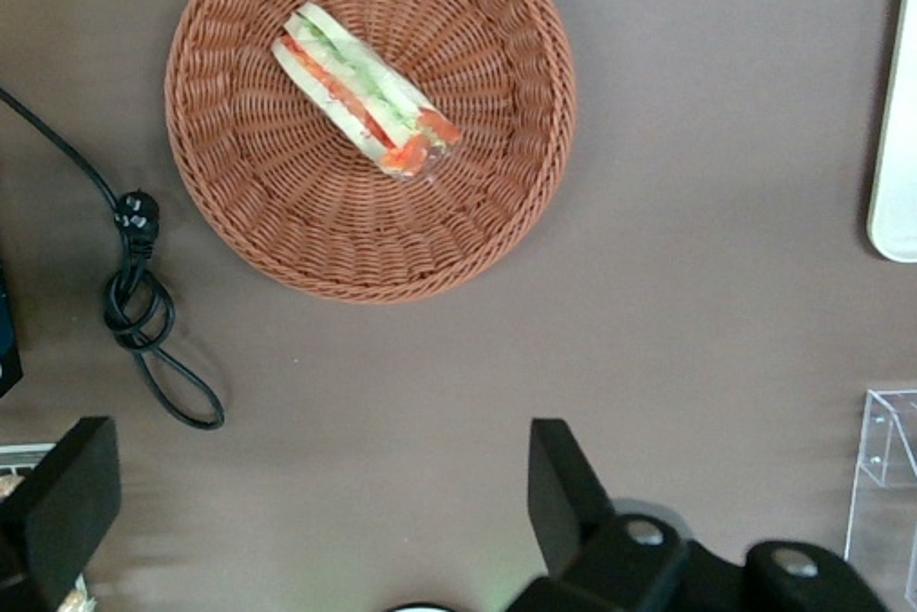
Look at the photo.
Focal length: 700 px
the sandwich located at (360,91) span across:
4.9 centimetres
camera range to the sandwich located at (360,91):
45.4 centimetres
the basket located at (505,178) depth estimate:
53.7 centimetres
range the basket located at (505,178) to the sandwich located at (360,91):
14.6 centimetres
